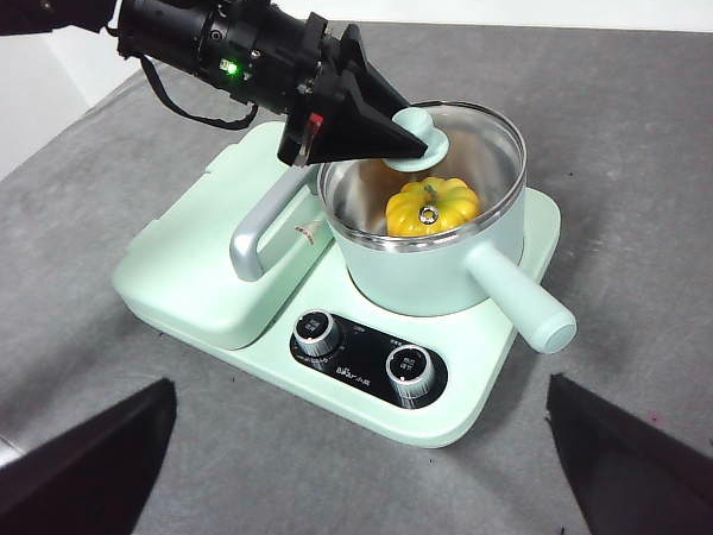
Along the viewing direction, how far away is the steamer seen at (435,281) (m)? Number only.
0.386

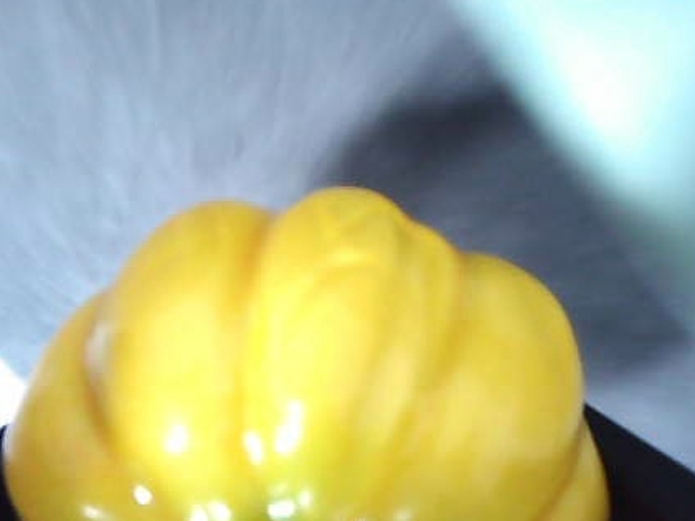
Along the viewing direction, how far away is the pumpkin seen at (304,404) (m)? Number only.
0.074

